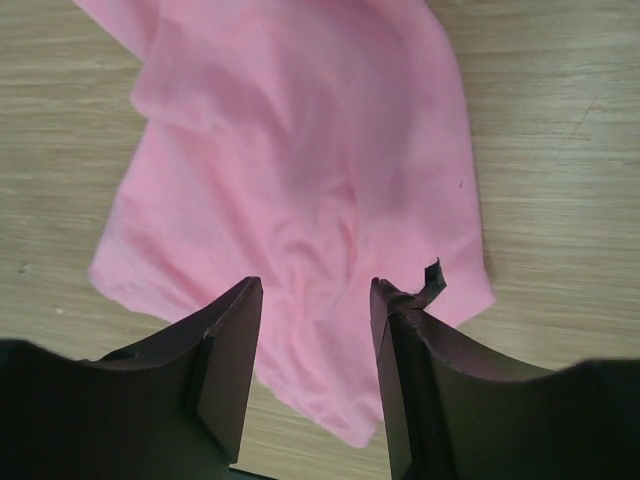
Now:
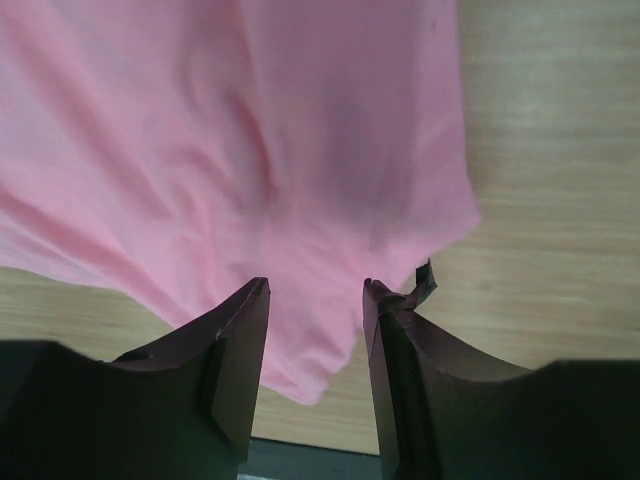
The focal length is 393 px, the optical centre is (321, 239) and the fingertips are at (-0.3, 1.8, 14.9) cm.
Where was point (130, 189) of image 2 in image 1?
[254, 270]
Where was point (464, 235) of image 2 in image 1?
[487, 311]
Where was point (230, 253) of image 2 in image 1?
[315, 313]
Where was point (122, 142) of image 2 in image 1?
[256, 239]
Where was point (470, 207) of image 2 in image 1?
[487, 291]
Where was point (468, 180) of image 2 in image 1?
[486, 273]
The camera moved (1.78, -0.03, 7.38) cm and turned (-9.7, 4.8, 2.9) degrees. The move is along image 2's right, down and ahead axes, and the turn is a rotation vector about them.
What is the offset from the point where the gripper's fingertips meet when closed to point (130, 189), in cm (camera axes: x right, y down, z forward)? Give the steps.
Same point in image 1: (254, 270)
Lens distortion: small
With the camera's turn undone = (254, 270) rotated by (9.7, -4.8, -2.9) degrees = (219, 208)
Parallax in x = 219 - 130 = 89 px
Pixels from centre = 219 - 321 = -102 px
Depth = (focal length * move right - pixels from centre * move ahead) / parallax = (393 * 1.78 - (-102) * 7.38) / 89 = (699.54 - (-752.76)) / 89 = 1452.3 / 89 = 16.3 cm
Right of the camera = (x - centre x) * depth / focal length = (130 - 321) * 16.3 / 393 = -7.9 cm
Down from the camera = (y - centre y) * depth / focal length = (189 - 239) * 16.3 / 393 = -2.1 cm
Offset = (right, down, depth) - fingertips = (-7.9, -2.1, 16.3) - (-0.3, 1.8, 14.9) = (-7.6, -3.9, 1.4) cm
Is that point where the fingertips would close? no
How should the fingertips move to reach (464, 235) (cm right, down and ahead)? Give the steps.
Same point in image 1: (487, 311)
Lens distortion: small
With the camera's turn undone = (487, 311) rotated by (9.7, -4.8, -2.9) degrees = (449, 235)
Parallax in x = 449 - 464 = -15 px
Pixels from centre = 449 - 321 = 128 px
Depth = (focal length * move right - pixels from centre * move ahead) / parallax = (393 * 1.78 - 128 * 7.38) / (-15) = (699.54 - 944.64) / (-15) = -245.1 / (-15) = 16.3 cm
Right of the camera = (x - centre x) * depth / focal length = (464 - 321) * 16.3 / 393 = 5.9 cm
Down from the camera = (y - centre y) * depth / focal length = (235 - 239) * 16.3 / 393 = -0.2 cm
Offset = (right, down, depth) - fingertips = (5.9, -0.2, 16.3) - (-0.3, 1.8, 14.9) = (6.2, -2.0, 1.4) cm
Is that point where the fingertips would close? no
